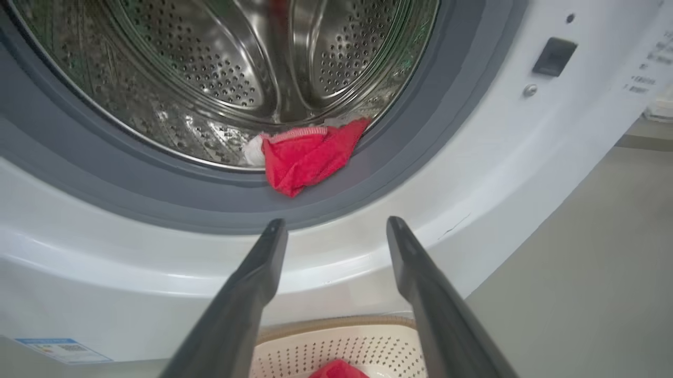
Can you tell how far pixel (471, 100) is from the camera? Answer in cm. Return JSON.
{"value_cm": 16.2}
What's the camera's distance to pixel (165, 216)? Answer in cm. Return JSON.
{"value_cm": 19.8}
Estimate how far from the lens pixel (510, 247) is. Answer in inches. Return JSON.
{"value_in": 10.9}
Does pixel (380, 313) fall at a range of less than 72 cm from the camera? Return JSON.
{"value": true}
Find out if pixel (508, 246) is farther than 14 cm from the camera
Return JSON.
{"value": true}
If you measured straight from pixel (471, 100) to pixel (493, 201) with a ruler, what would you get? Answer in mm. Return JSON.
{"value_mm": 99}
